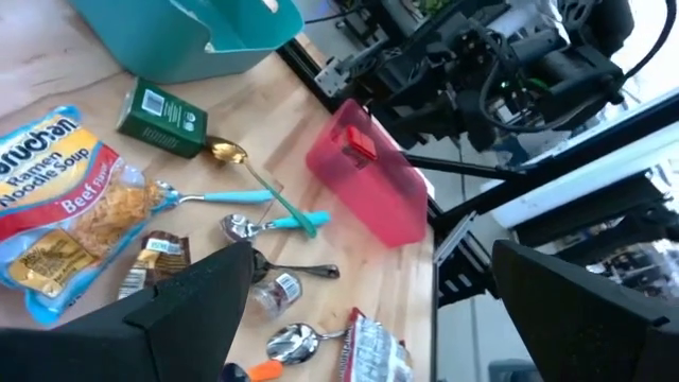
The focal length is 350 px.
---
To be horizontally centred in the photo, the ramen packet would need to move right.
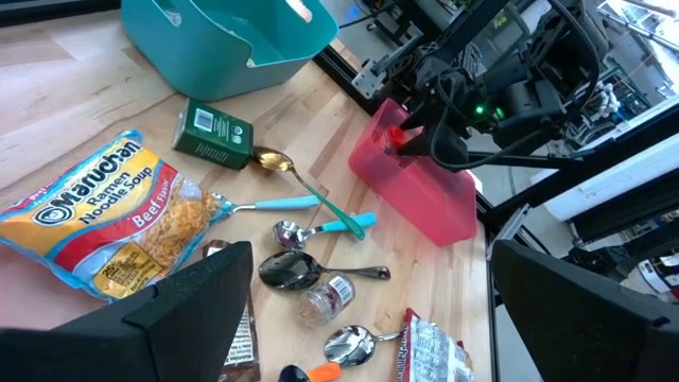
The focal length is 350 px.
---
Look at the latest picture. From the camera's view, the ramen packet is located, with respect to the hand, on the left.
